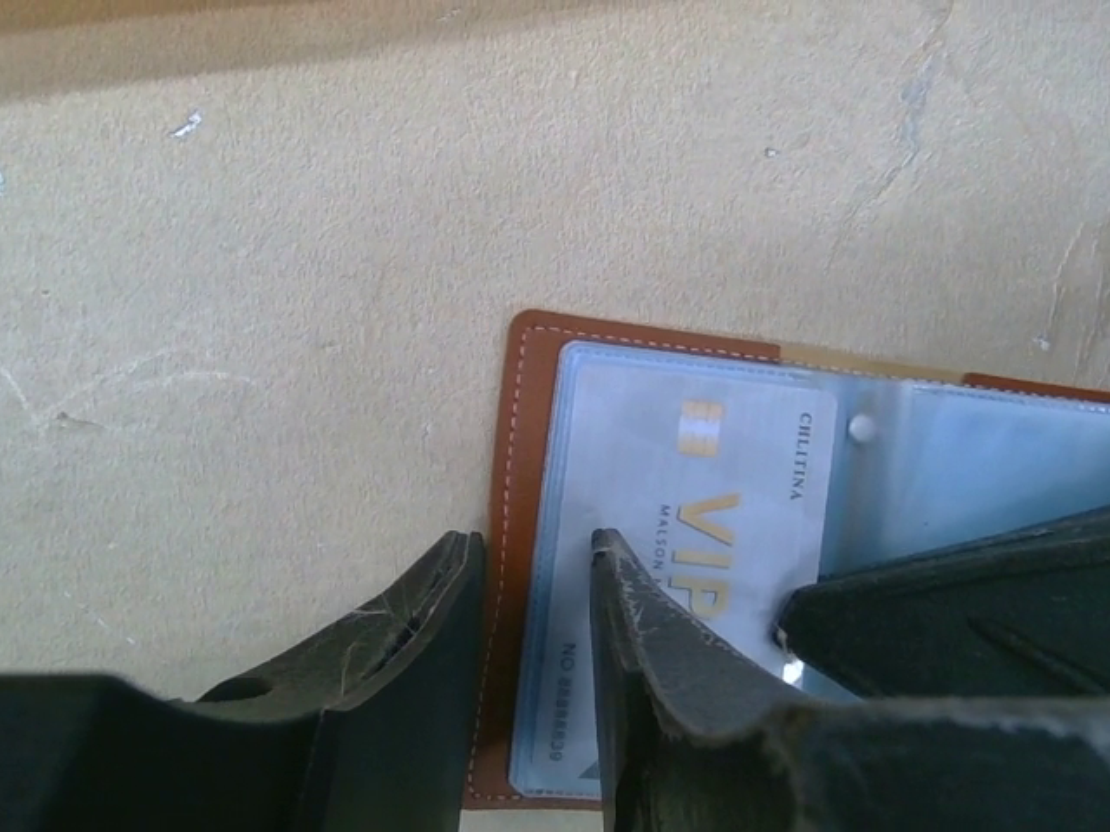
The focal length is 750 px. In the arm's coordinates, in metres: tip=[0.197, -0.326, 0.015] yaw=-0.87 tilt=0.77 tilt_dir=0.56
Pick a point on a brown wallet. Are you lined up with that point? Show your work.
Brown wallet: pixel (543, 330)
Spot straight below the gripper: (531, 543)
Offset right in the image: about 0.003 m
Offset up in the image: about 0.044 m
Image right, in the arm's axes = (cos(yaw), sin(yaw)) = (cos(-0.87), sin(-0.87)) = (0.645, -0.764)
Image up, in the arm's axes = (-sin(yaw), cos(yaw)) = (0.764, 0.645)
Move = offset right * image right + offset up * image up = 0.003 * (0.645, -0.764) + 0.044 * (0.764, 0.645) = (0.036, 0.026) m
Target = tip + move = (0.197, -0.326) + (0.036, 0.026) = (0.233, -0.300) m
Distance to move = sqrt(0.036^2 + 0.026^2) = 0.044 m
Lined up (within 0.02 m)? 0.044 >= 0.02, so no
